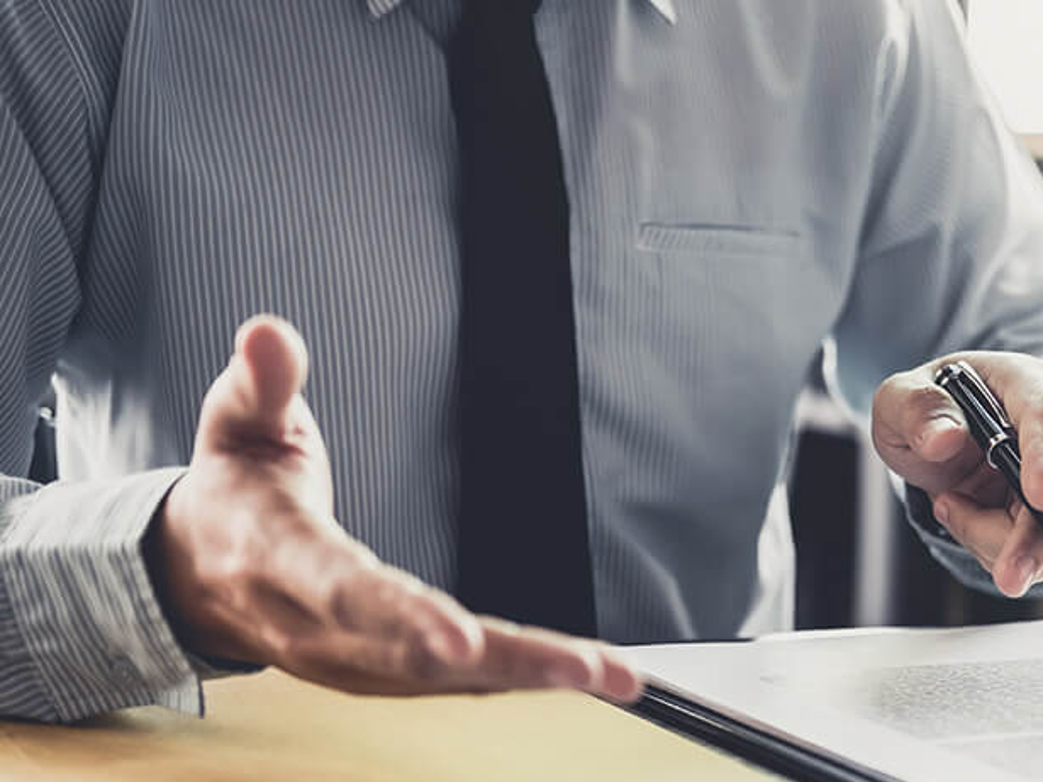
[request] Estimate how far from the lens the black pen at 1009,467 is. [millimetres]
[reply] 1231
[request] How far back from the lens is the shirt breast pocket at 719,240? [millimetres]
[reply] 1535
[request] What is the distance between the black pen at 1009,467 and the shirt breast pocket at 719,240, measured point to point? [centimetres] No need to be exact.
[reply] 36
